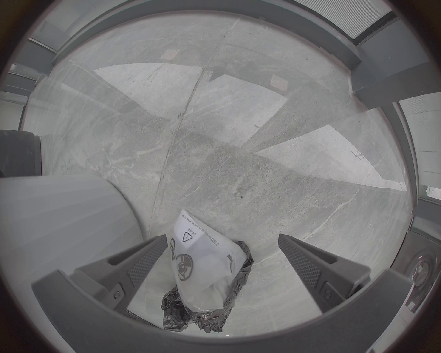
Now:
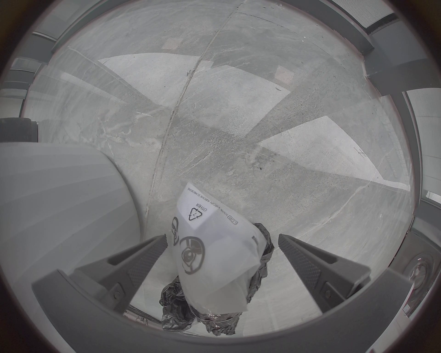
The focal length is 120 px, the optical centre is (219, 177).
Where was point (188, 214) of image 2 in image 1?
[182, 237]
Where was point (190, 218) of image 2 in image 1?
[183, 240]
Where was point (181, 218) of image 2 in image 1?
[177, 240]
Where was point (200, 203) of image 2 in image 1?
[191, 228]
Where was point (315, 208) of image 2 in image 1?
[294, 227]
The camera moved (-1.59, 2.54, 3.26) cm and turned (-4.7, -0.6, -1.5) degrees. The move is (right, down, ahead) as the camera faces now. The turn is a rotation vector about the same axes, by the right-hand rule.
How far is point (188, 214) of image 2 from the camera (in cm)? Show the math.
Match in image 1: (182, 237)
Lens distortion: too large to triangulate
Depth ≈ 9.1 cm
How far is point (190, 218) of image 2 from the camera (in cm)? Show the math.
Match in image 1: (183, 240)
Lens distortion: too large to triangulate
Depth ≈ 8.7 cm
